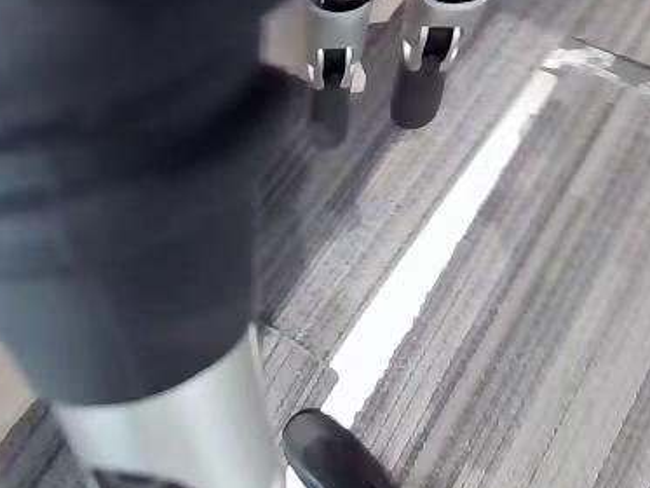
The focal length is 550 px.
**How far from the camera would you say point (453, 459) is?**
62.0 centimetres

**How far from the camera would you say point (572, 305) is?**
68.0 centimetres

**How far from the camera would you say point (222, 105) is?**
6.7 centimetres

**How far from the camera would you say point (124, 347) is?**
7.6 centimetres

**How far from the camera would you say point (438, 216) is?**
70.5 centimetres

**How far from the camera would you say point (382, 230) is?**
69.9 centimetres

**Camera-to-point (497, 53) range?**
78.6 centimetres

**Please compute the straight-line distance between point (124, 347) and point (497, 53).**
80.1 centimetres

